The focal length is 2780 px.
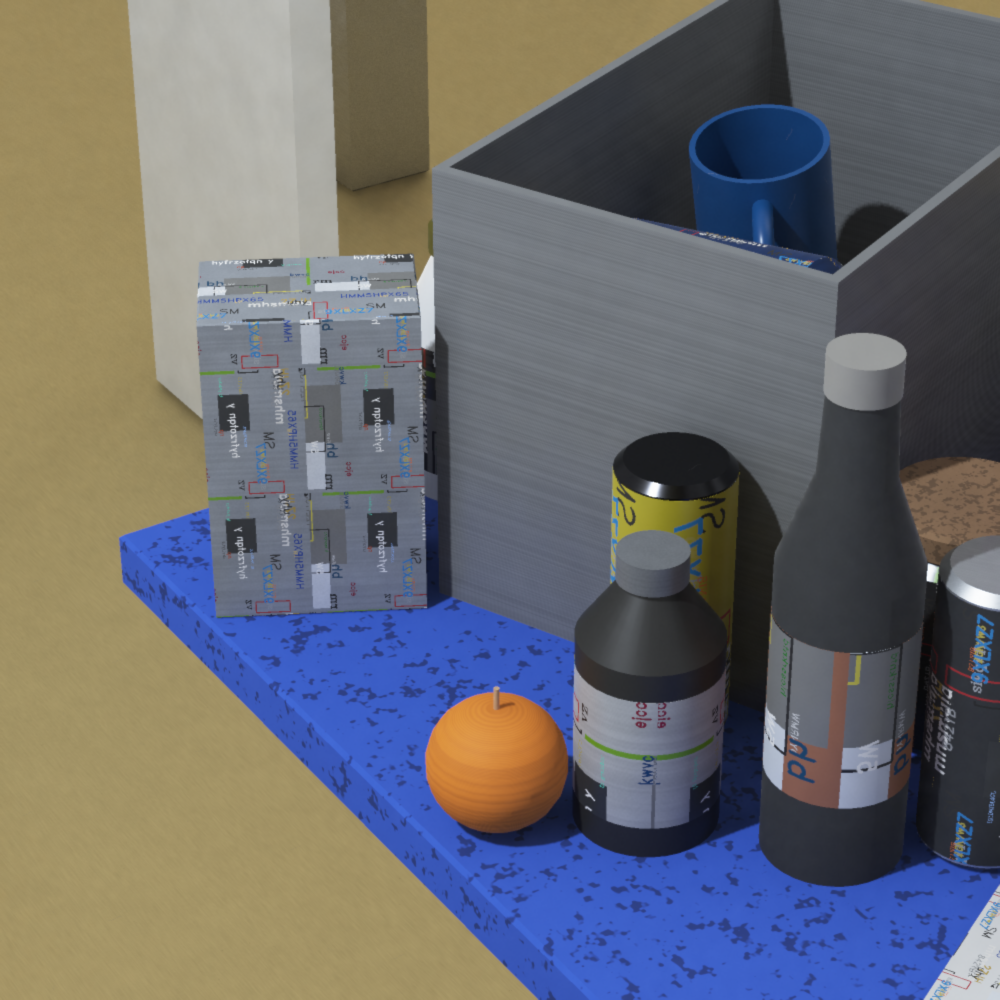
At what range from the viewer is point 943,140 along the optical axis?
140.3 centimetres

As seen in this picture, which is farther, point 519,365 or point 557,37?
point 557,37

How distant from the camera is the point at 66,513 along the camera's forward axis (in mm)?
3203

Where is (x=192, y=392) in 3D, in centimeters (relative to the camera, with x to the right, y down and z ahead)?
(-37.5, -13.1, 338.6)

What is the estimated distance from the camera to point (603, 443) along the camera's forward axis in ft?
4.01

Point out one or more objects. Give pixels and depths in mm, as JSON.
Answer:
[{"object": "box", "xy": [313, 433], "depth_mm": 1258}, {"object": "mug", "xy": [764, 155], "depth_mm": 1375}]

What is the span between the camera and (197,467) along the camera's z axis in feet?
10.80

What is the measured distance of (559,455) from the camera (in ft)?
4.07

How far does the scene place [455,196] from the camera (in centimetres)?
121.0

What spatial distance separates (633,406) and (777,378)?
0.08 m

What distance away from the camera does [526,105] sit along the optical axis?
4.22m

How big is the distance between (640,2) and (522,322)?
3459 mm

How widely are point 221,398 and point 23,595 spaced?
185.8 cm

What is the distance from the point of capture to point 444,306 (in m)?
1.24

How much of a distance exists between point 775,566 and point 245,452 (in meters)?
0.29

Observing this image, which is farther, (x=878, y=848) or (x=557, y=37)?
(x=557, y=37)

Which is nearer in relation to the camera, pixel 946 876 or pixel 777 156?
pixel 946 876

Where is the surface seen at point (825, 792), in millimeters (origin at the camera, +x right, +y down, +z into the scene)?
(130, 117, 1110)
